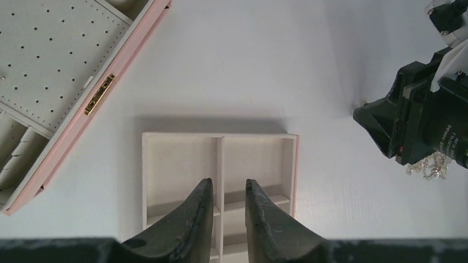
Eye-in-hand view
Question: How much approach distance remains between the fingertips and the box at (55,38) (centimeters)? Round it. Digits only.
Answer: 13

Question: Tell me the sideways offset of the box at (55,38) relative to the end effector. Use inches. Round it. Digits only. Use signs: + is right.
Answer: -5

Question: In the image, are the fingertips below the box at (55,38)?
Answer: yes

